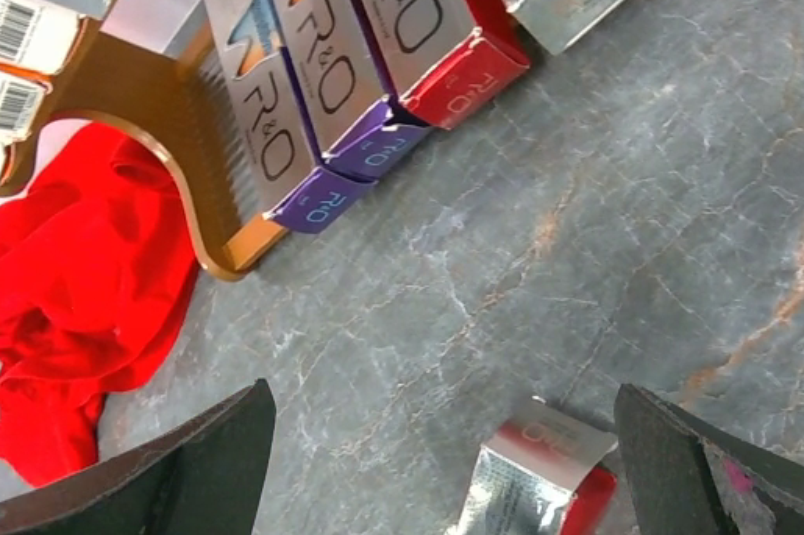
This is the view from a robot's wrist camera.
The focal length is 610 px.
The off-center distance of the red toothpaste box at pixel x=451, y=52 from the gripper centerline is 3mm to the right.
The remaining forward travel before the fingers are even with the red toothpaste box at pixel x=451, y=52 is 163mm.
